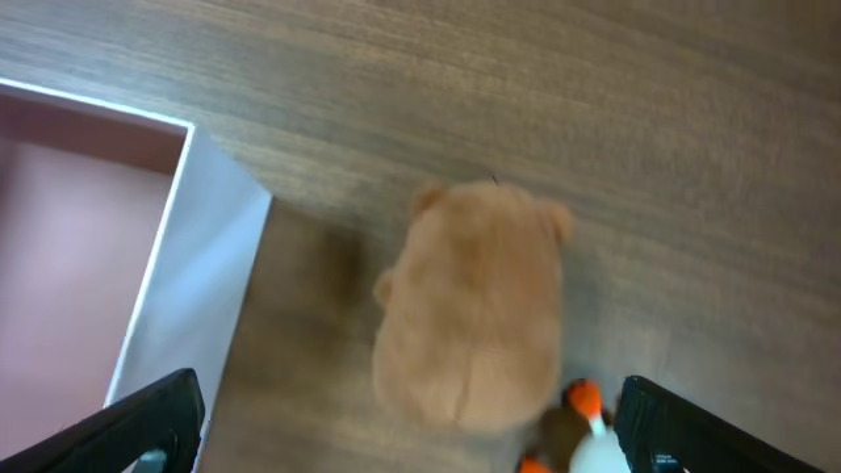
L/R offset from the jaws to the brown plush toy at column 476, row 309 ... right 2.0cm
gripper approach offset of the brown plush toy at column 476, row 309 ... 5.0cm
